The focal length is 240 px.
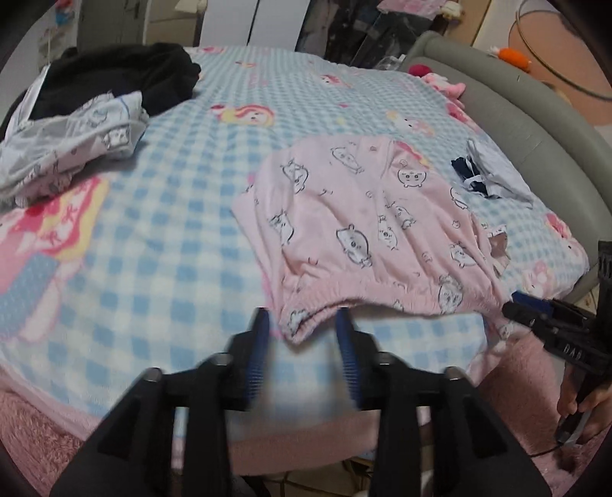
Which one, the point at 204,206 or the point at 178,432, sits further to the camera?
the point at 204,206

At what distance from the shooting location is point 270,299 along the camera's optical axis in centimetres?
15.7

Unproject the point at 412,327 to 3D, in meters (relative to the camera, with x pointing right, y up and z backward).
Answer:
(0.094, -0.061, -0.174)

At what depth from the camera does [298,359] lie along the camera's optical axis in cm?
14.0

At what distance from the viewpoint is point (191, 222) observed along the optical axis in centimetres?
17.9

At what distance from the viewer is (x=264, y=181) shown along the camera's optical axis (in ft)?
0.698

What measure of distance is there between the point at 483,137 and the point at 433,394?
923mm

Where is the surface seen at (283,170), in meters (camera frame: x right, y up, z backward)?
(-0.016, 0.082, -0.221)

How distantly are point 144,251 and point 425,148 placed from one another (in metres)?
0.595

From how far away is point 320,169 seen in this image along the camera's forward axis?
0.222 metres

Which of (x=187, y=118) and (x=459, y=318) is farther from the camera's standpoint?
(x=187, y=118)

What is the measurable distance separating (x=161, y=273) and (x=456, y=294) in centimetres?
24.1

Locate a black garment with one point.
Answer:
(126, 77)

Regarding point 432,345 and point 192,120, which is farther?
point 192,120

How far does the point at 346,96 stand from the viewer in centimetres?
58.2

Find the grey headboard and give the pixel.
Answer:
(536,126)

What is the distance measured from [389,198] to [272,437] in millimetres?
223

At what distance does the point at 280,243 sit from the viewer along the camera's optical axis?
6.97 inches

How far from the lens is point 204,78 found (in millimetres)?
463

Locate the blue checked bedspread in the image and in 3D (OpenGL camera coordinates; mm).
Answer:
[161, 237], at (-108, 13, -161)
